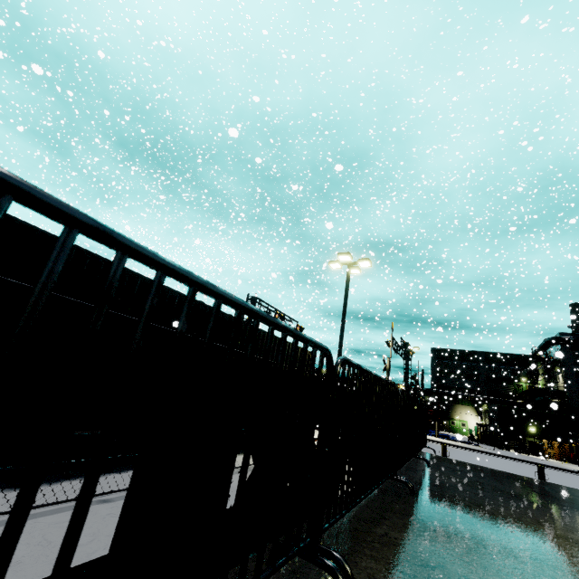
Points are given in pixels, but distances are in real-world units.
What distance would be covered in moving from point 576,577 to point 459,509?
95 centimetres

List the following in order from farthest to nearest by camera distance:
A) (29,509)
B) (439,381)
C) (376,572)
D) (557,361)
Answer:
1. (439,381)
2. (557,361)
3. (376,572)
4. (29,509)

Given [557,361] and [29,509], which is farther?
[557,361]

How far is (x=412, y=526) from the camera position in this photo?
79.7 inches

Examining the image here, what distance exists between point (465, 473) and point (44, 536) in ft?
19.7

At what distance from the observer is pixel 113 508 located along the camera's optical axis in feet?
15.8

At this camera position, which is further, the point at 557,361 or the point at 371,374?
the point at 557,361

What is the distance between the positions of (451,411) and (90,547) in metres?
61.7

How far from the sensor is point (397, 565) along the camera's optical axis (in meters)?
1.49

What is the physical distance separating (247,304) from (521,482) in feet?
20.0

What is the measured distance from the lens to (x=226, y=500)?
1577 mm

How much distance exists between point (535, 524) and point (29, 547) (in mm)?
5559

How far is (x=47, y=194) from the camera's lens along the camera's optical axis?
0.46m

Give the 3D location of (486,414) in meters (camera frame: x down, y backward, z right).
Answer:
(18.73, -43.28, 29.42)

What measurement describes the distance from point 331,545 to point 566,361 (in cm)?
4902

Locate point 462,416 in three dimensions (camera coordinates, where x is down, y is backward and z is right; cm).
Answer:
(2275, -5181, 3101)

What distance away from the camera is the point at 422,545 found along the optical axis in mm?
1776

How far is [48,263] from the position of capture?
18.5 inches

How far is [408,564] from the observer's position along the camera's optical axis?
1.53 m

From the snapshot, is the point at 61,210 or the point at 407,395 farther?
the point at 407,395

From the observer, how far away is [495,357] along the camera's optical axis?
52.7m

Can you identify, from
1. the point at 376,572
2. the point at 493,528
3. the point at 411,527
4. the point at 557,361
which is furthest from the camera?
the point at 557,361

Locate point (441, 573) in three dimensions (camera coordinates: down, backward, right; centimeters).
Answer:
(147, -150, 79)
